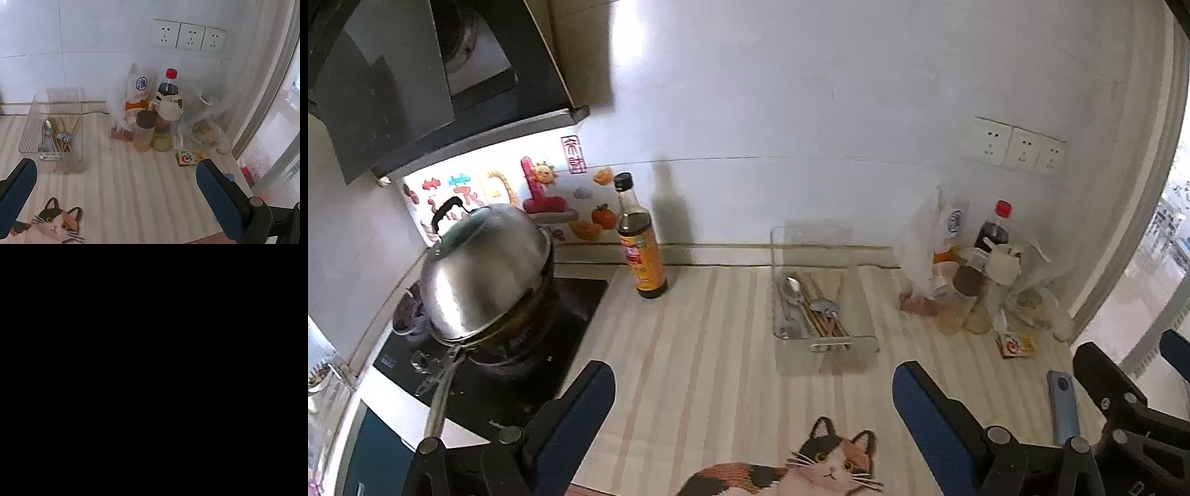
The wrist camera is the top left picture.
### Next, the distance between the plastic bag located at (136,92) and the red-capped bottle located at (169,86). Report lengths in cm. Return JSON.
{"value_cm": 10}

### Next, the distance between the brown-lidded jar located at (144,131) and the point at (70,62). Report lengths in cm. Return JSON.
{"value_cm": 30}

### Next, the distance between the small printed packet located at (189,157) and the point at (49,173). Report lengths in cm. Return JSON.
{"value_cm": 40}

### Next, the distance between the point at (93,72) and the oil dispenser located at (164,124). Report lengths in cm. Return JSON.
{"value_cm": 27}

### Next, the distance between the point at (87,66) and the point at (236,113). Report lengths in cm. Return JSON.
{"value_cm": 53}

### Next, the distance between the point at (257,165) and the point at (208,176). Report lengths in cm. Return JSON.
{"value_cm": 66}

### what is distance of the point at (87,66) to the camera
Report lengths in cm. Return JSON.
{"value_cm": 54}

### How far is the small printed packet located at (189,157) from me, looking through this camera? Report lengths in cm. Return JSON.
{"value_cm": 57}

